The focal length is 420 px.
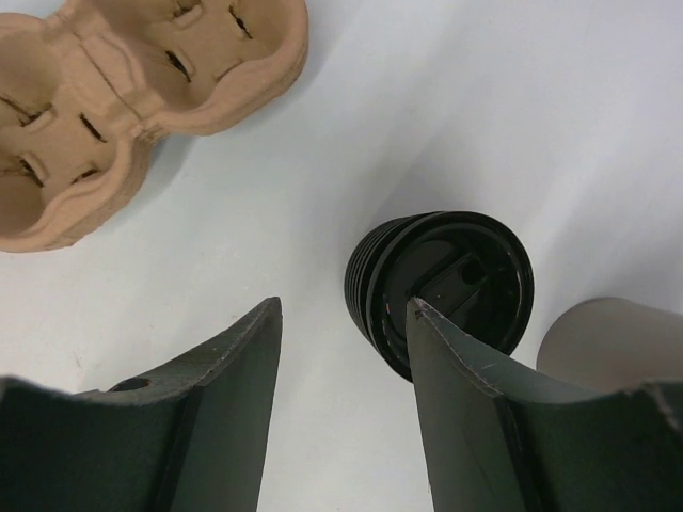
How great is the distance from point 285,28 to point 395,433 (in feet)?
0.883

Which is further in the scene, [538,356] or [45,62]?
[538,356]

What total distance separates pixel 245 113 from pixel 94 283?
0.509 ft

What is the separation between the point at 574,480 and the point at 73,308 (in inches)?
12.14

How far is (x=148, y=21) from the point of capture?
237 millimetres

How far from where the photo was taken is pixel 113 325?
0.278m

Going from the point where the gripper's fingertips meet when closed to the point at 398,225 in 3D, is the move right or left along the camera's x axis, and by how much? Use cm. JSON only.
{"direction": "right", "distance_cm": 2.9}

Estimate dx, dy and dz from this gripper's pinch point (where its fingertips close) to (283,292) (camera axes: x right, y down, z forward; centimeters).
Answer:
(-4.2, 0.6, 13.6)

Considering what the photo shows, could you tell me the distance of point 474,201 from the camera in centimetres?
29.2

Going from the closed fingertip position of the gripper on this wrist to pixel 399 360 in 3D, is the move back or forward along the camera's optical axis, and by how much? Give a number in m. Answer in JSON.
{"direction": "forward", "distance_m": 0.055}

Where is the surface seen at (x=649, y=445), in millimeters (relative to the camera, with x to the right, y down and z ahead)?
(26, 16, 35)

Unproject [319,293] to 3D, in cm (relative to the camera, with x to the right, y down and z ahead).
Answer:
(-1.8, 2.4, 28.8)

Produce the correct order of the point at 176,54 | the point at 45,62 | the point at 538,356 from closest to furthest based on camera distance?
the point at 45,62 < the point at 176,54 < the point at 538,356

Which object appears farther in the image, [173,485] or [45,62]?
[45,62]

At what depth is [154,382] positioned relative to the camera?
76mm

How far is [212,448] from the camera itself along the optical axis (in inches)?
2.91

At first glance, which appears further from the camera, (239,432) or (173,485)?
(239,432)

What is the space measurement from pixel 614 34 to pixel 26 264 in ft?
1.410

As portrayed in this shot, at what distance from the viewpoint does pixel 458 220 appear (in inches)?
8.13

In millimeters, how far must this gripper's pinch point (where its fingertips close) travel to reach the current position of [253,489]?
65

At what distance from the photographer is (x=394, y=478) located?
304 millimetres

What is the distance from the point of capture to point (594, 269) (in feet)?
0.995

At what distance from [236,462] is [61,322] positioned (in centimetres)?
24.9

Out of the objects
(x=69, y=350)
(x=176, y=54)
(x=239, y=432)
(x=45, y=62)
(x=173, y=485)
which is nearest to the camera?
(x=173, y=485)

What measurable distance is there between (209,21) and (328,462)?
300 millimetres

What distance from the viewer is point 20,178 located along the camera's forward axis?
0.237 metres

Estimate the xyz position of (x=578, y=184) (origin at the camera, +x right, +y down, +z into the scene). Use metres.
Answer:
(0.167, -0.054, 0.297)
